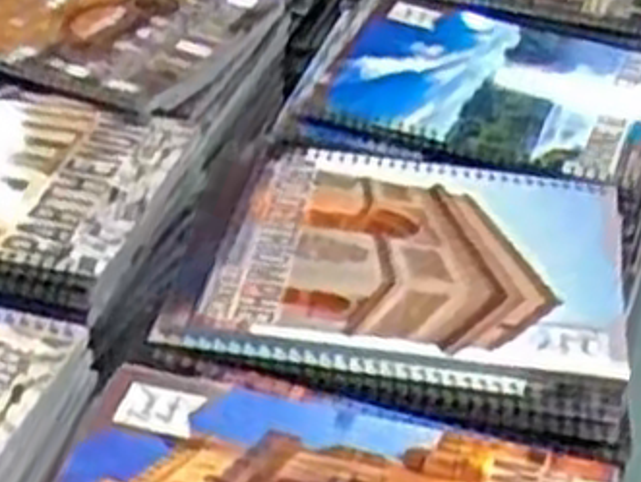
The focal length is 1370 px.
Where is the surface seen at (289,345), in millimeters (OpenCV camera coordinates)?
(-13, 43, 575)

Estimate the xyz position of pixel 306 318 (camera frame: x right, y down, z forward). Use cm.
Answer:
(-0.6, 3.3, 58.6)

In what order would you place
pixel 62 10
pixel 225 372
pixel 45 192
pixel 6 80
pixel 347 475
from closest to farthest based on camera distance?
pixel 347 475 → pixel 225 372 → pixel 45 192 → pixel 6 80 → pixel 62 10

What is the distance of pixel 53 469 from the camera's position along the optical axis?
1.694 ft

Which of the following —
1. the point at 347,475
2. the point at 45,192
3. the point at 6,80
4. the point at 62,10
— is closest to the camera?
the point at 347,475

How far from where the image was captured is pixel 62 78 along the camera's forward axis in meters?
0.738

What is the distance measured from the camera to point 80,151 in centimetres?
69.5

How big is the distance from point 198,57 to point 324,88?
0.076 m

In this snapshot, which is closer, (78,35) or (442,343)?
(442,343)

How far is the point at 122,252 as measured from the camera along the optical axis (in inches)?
24.79

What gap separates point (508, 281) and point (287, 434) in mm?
144

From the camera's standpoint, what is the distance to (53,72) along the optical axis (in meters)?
0.746

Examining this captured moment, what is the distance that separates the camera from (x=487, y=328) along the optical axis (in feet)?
1.941

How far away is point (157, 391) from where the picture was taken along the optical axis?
1.764 ft

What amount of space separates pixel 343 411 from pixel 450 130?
0.237 metres

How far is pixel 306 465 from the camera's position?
51.2 cm

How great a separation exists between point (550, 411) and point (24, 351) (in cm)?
21.4

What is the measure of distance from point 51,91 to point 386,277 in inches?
9.05

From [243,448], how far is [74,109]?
0.269m

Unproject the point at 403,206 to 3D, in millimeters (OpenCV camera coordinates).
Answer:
(41, -17, 663)

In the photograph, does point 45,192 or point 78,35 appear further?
point 78,35

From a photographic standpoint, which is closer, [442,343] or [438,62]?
[442,343]

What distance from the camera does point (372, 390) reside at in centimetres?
56.9
